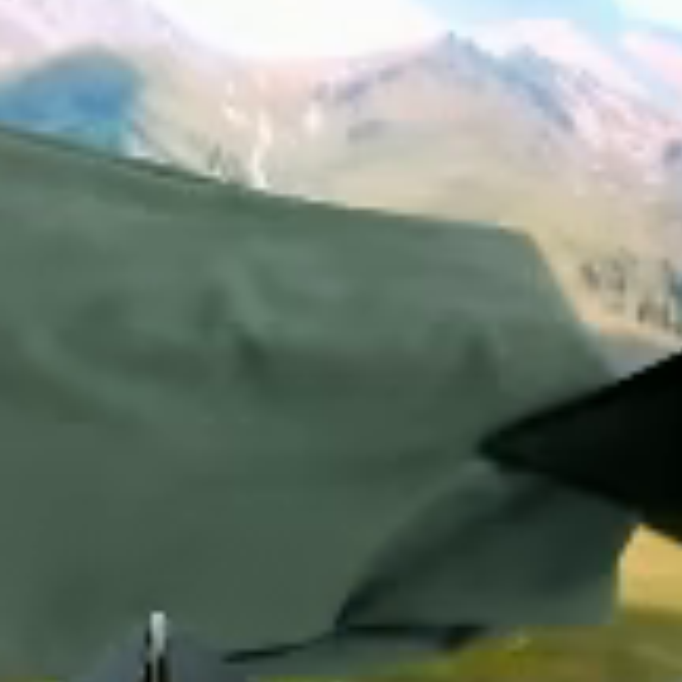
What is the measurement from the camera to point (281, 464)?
538 mm

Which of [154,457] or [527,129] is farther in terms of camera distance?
[527,129]

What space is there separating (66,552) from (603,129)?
39.1cm

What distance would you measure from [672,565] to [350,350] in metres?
0.196

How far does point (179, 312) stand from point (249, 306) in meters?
0.030

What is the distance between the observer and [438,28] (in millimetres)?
734

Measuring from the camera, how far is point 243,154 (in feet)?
2.097

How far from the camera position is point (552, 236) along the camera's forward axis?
0.716 meters

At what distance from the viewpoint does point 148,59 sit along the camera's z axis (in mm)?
633

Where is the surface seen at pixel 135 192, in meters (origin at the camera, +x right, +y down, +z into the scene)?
(-0.075, -0.055, 0.556)

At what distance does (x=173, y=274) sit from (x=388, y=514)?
0.118 metres

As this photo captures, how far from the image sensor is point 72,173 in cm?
54.0

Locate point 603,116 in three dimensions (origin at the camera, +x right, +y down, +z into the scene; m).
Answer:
(0.126, -0.108, 0.770)

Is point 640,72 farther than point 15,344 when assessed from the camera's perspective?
Yes

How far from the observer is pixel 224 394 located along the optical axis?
0.532 metres

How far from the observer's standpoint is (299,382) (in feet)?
1.799

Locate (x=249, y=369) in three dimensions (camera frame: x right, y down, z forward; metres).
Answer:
(-0.032, 0.010, 0.540)

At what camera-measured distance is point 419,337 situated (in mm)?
586

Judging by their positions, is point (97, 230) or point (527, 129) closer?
point (97, 230)

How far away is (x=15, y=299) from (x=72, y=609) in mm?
105

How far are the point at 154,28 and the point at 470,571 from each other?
0.261m
